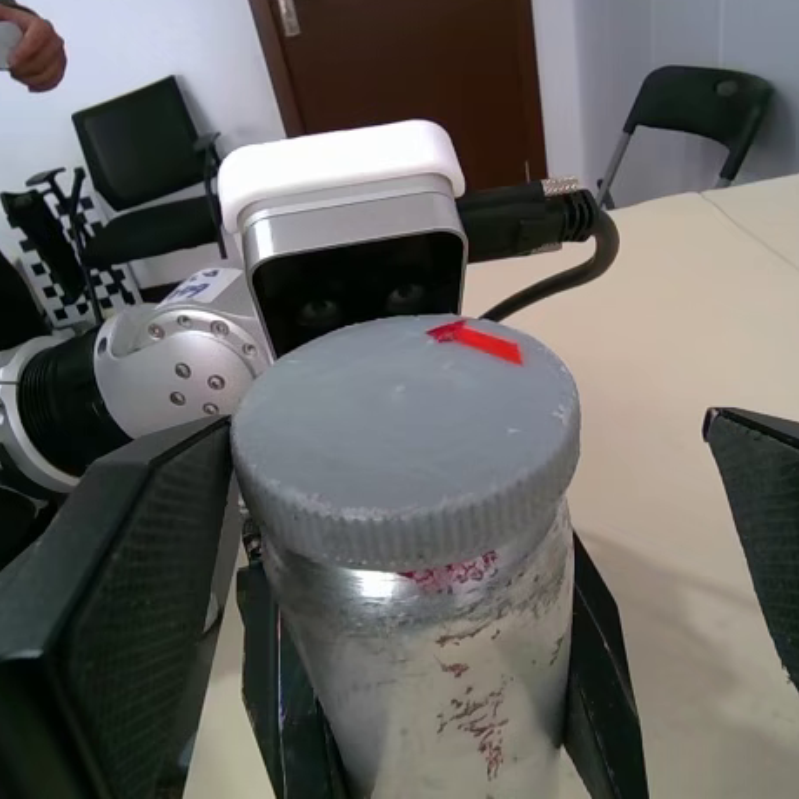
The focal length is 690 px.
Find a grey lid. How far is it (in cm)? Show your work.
Position in the image: (396, 449)
Edges: (234, 450), (578, 435)
Span in pixels = sqrt((578 - 234)^2 + (450 - 435)^2) = 344 px
True span: about 4.1 cm
Distance = focal length * true span / span in pixels = 690 * 4.1 / 344 = 8.2 cm
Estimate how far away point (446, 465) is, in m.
0.07
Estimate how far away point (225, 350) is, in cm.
22.6
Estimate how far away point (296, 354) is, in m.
0.11
